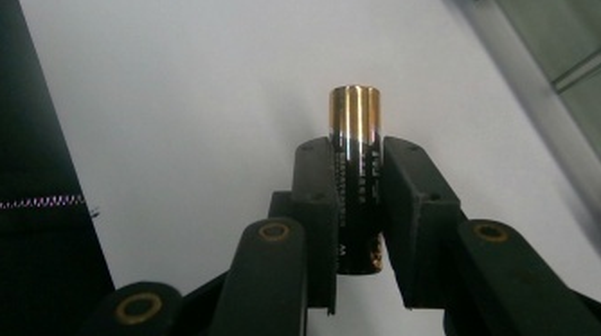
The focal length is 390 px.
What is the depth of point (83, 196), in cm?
14.3
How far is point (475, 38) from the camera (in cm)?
15.7
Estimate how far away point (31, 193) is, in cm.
14.4
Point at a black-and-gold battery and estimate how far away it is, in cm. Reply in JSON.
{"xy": [355, 103], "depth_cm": 9.9}
